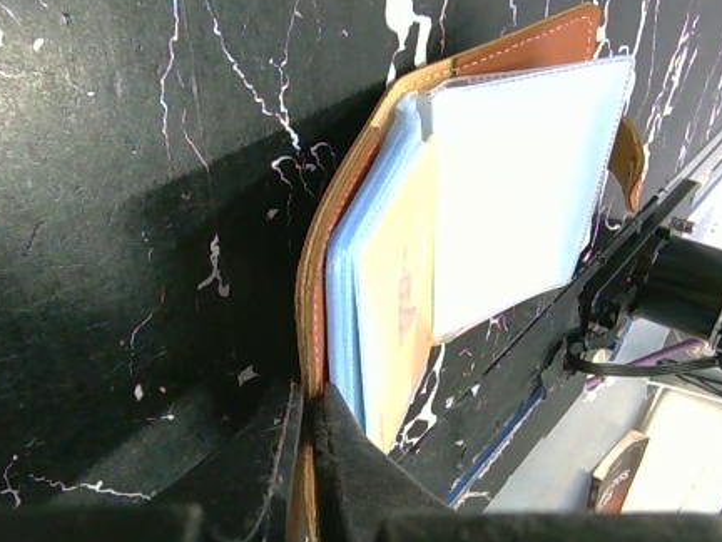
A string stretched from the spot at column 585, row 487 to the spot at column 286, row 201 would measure 645 millimeters.
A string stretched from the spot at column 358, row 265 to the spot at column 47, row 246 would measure 59 millimeters.
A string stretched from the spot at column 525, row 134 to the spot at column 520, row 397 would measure 222 millimeters.
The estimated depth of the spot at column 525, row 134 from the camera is 190 millimeters.
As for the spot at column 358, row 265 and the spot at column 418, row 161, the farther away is the spot at column 418, row 161.
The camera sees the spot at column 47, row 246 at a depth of 110 millimeters.
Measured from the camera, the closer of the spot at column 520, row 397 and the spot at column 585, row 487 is the spot at column 520, row 397.
